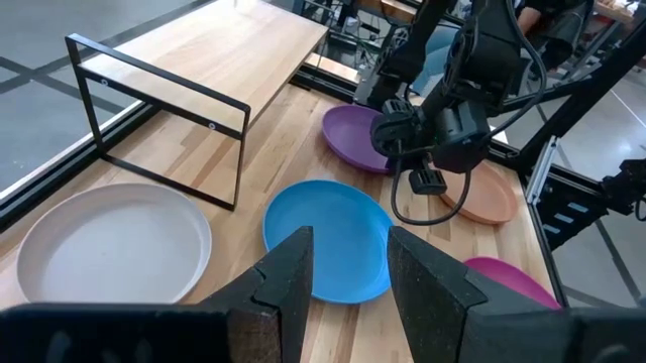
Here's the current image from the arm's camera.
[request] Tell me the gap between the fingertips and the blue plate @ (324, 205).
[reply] approximately 39.6 centimetres
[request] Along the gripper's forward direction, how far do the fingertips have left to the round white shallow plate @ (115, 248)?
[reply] approximately 23.1 centimetres
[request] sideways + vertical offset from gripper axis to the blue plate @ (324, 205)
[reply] 1.2 centimetres to the left, 14.7 centimetres down
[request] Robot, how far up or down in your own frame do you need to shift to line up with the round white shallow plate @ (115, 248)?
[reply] 14.3 centimetres down
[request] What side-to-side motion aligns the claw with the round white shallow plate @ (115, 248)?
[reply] 25.4 centimetres to the left
